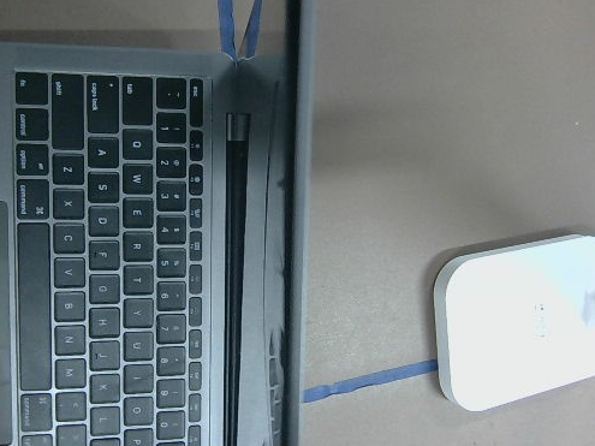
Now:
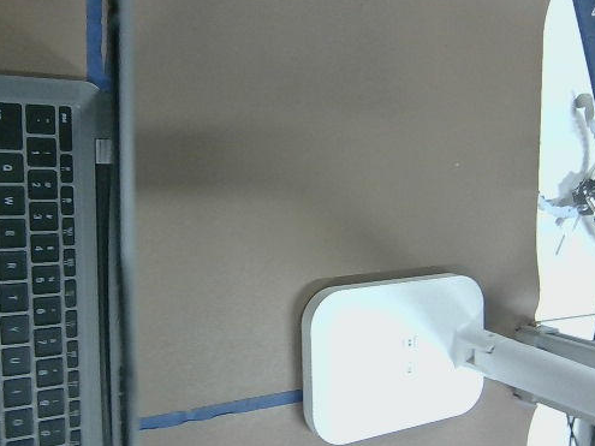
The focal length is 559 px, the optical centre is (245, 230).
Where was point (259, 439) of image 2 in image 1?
[391, 410]
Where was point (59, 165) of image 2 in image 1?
[189, 141]
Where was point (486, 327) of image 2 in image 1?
out of view
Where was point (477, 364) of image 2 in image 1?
out of view
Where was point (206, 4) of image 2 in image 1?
out of view
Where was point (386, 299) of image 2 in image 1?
[515, 262]
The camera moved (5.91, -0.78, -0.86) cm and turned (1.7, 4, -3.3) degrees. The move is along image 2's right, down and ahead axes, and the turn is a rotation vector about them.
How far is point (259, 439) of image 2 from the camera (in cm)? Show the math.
Same point in image 1: (391, 410)
Lens distortion: small
With the camera's turn undone = (391, 410) rotated by (-1.7, -4, 3.3) degrees = (340, 433)
Parallax in x = 340 - 259 = 81 px
Pixels from centre = 340 - 245 = 95 px
Depth = (focal length * move right - pixels from centre * move ahead) / parallax = (559 * 5.91 - 95 * (-0.86)) / 81 = (3303.69 - (-81.7)) / 81 = 3385.39 / 81 = 41.8 cm
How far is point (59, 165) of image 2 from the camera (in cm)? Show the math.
Same point in image 1: (189, 141)
Lens distortion: small
With the camera's turn undone = (189, 141) rotated by (-1.7, -4, 3.3) degrees = (154, 153)
Parallax in x = 154 - 59 = 95 px
Pixels from centre = 154 - 245 = -91 px
Depth = (focal length * move right - pixels from centre * move ahead) / parallax = (559 * 5.91 - (-91) * (-0.86)) / 95 = (3303.69 - 78.26) / 95 = 3225.43 / 95 = 34.0 cm
